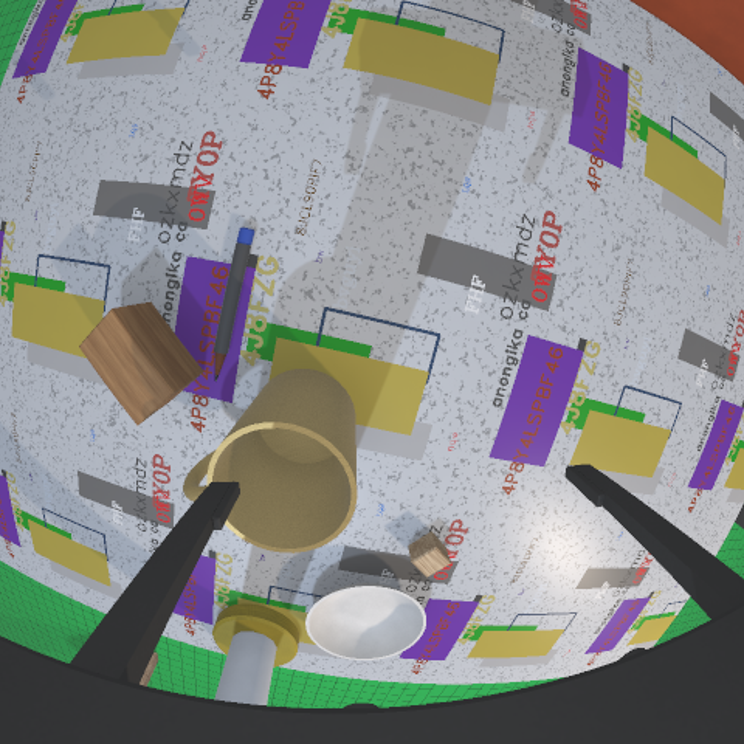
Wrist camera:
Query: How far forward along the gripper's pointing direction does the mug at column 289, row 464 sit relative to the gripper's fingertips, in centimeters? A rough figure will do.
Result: 17 centimeters
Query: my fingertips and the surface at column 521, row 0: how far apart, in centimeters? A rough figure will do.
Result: 38 centimeters
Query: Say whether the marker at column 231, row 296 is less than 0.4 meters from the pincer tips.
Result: yes
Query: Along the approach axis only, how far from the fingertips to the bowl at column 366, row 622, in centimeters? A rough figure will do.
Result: 18 centimeters
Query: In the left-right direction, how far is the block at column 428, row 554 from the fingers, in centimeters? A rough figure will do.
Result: right 5 centimeters
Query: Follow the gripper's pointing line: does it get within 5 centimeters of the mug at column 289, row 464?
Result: no
